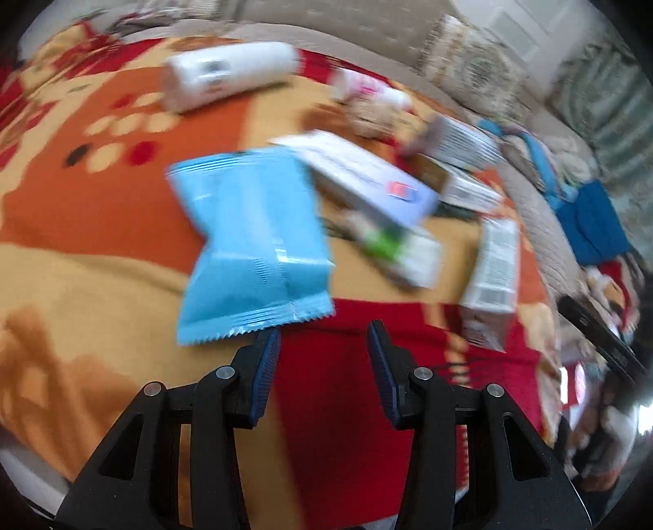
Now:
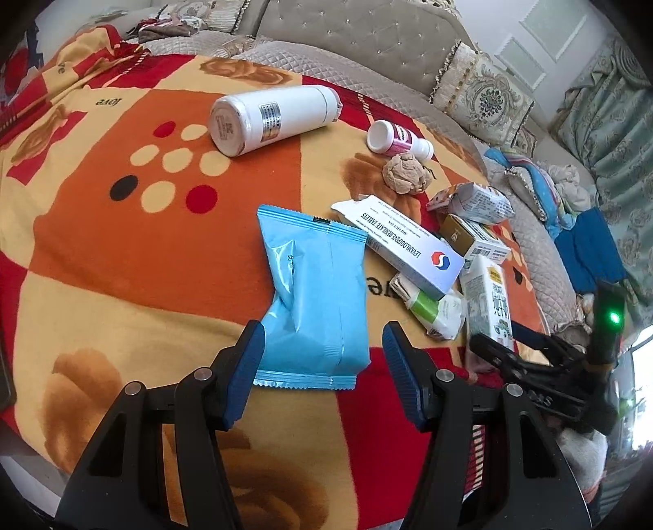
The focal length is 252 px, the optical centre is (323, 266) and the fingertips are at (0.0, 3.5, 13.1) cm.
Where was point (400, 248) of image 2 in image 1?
[355, 179]
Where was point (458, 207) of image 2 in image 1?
[433, 149]
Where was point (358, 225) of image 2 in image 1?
[301, 158]
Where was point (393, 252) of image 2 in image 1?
[346, 185]
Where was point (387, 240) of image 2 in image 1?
[339, 171]
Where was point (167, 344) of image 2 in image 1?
[87, 290]
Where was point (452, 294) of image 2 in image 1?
[425, 237]
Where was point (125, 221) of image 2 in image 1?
[72, 182]
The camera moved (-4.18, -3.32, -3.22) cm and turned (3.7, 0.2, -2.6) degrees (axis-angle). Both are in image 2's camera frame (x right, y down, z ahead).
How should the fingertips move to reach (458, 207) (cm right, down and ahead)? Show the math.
Match in image 1: (433, 149)
Lens distortion: too large to triangulate
Depth ≈ 25.2 cm
Right of the camera ≈ 15.4 cm
Down from the camera ≈ -6.7 cm
From the fingertips = (right, down, depth) - fingertips = (15.4, -6.7, 25.2) - (0.0, 3.5, 13.1) = (15.4, -10.2, 12.1) cm
Between the fingers? no
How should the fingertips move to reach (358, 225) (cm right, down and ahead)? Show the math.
Match in image 1: (301, 158)
Lens distortion: small
With the camera's turn undone = (301, 158) rotated by (-3.7, -0.2, 2.6) degrees = (305, 176)
Parallax in x = 305 - 358 = -53 px
Pixels from centre = 305 - 323 = -18 px
Depth = (focal length * move right - pixels from centre * move ahead) / parallax = (252 * (-4.18) - (-18) * (-3.22)) / (-53) = (-1053.36 - 57.96) / (-53) = -1111.32 / (-53) = 21.0 cm
Right of the camera = (x - centre x) * depth / focal length = (358 - 323) * 21.0 / 252 = 2.9 cm
Down from the camera = (y - centre y) * depth / focal length = (225 - 266) * 21.0 / 252 = -3.4 cm
From the fingertips = (right, down, depth) - fingertips = (2.9, -3.4, 21.0) - (0.0, 3.5, 13.1) = (2.9, -6.9, 7.9) cm
Between the fingers? no
